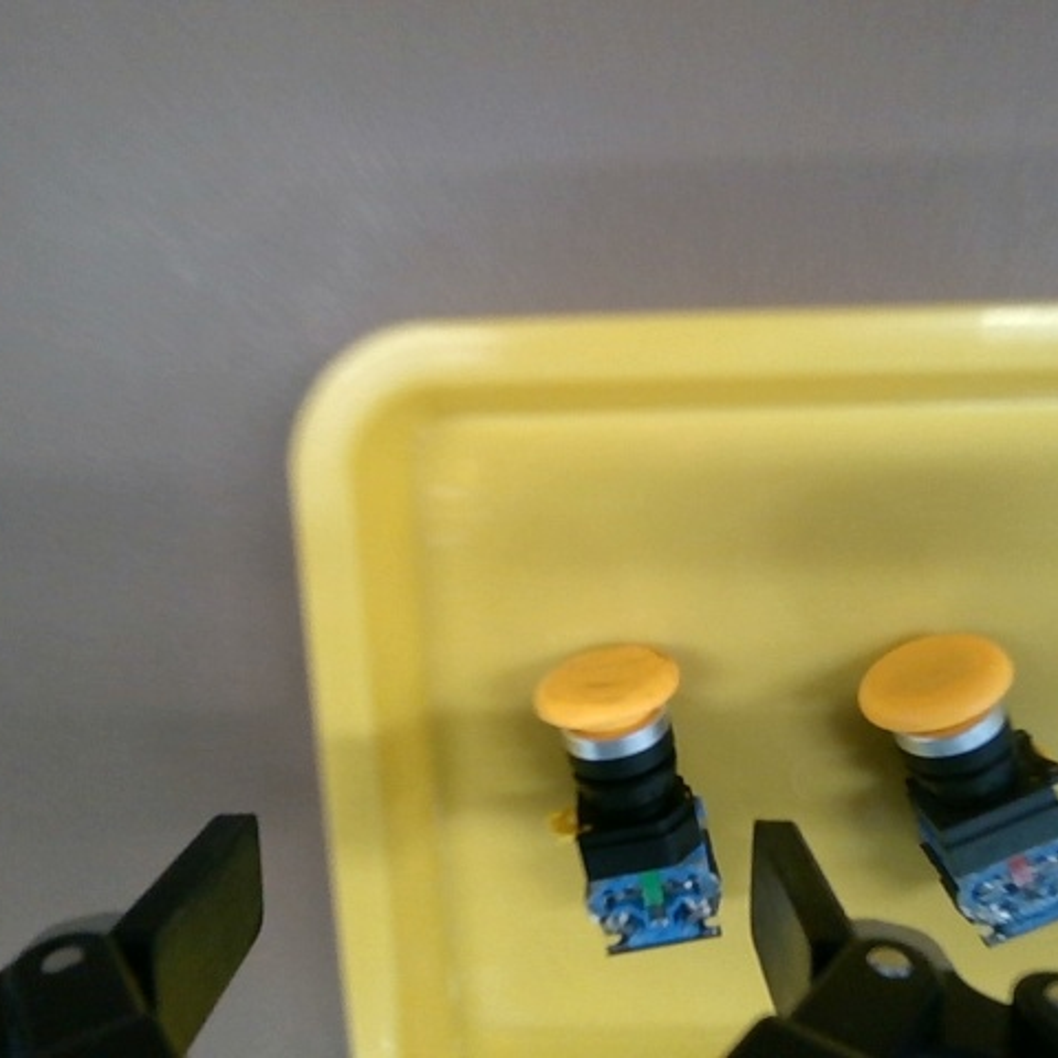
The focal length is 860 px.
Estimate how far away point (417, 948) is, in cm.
25.4
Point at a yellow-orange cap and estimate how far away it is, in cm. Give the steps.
Pixel: (935, 684)
Edge pixels: (860, 685), (1010, 685)
Span in the image = 1010 − 860 = 150 px
True span ≈ 3.7 cm
Distance from the camera = focal length × true span / span in the image = 860 × 3.7 / 150 = 21.2 cm
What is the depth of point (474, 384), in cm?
21.0
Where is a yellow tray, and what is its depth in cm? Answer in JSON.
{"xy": [770, 497], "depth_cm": 23.4}
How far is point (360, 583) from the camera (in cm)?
21.8
